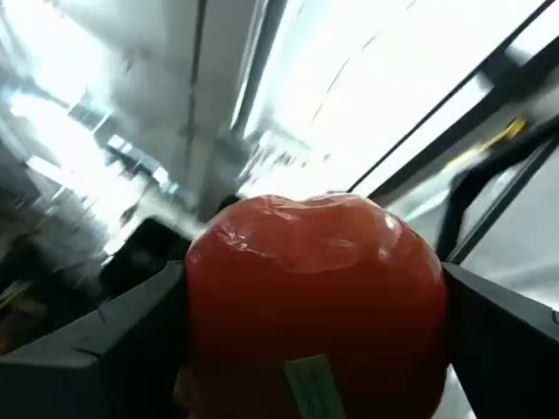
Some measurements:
> Please tell me the depth of pixel (0,115) as seen from the camera.
15.2 ft
> Is pixel (196,112) at a shallower depth than pixel (125,176)? (Y/N)
Y
> What's the depth to pixel (255,261)?
0.3 ft
> Report the point-to-point distance between pixel (369,132) and pixel (196,112).
6.1 ft
> Work out which of pixel (177,176) and pixel (302,28) is closer to the camera.
pixel (302,28)
> Along the viewing direction, how far away is pixel (369,132)?
10.4 ft
> Compute the norm of the vector from pixel (125,176) to pixel (177,176).
2.5 ft
